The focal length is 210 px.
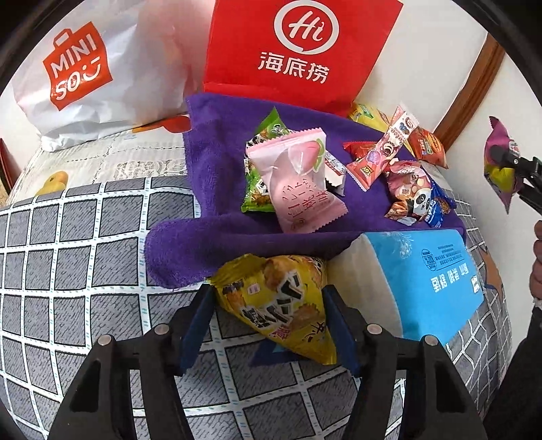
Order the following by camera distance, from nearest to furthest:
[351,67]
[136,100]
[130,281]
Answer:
1. [130,281]
2. [136,100]
3. [351,67]

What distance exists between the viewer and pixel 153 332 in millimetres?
68

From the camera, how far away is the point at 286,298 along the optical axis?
0.10 metres

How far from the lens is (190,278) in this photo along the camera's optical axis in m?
0.11

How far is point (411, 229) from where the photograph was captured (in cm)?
20.4

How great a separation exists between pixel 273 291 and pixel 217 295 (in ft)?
0.11

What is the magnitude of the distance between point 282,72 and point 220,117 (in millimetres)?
116

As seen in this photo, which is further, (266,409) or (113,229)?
(113,229)

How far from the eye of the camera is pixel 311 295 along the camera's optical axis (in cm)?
9.8

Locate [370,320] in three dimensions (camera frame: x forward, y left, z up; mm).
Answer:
(100, -58, -48)

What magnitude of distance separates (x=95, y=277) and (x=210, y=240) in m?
0.09

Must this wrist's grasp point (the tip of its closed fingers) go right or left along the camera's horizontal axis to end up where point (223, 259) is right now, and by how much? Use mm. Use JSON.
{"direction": "left", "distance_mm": 22}

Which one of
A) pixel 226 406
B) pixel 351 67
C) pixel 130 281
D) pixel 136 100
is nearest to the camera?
pixel 226 406

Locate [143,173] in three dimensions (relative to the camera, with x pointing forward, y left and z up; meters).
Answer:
(0.160, 0.113, 0.056)

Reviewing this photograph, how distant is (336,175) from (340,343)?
0.390ft

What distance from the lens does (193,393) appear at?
0.09 meters

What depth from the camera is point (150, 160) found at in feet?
0.56

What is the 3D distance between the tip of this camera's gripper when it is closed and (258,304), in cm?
3.3

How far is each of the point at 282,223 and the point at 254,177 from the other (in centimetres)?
3.9

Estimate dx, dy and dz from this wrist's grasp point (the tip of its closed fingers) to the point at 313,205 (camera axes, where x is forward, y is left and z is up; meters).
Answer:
(0.009, -0.032, 0.055)

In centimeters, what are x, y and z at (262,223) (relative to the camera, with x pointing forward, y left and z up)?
(14.4, 0.3, 0.8)

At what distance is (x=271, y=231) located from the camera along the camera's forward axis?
0.14 metres

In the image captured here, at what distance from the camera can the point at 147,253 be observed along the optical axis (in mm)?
97

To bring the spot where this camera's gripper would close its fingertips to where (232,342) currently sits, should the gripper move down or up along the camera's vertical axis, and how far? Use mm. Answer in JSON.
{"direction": "down", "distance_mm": 27}

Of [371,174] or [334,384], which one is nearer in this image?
[334,384]

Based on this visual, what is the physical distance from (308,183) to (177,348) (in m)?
0.12

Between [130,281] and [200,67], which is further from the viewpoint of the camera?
[200,67]
